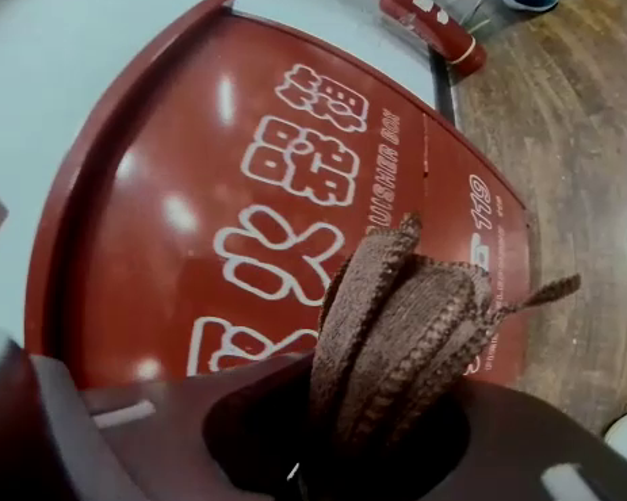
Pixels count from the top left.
Q1. how far away is point <392, 103> from the camera in this shot
Tell me briefly.
A1. Close to 149 millimetres.

Q2. Compute the depth of point <501, 263> in camera coordinates. Answer in a sentence.
A2. That's 184 millimetres.

Q3. Which is the closer of the two, point <448, 188> or point <347, 251>? Answer in a sentence.
A3. Point <347, 251> is nearer the lens.

Q4. How do point <463, 152> and point <341, 202> compare, which is closer to the camera? Answer in a sentence.
A4. That's point <341, 202>.

Q5. How much is the distance from point <341, 202> to point <463, 152>? Tell me briefly.
A5. Around 183 millimetres, point to point.

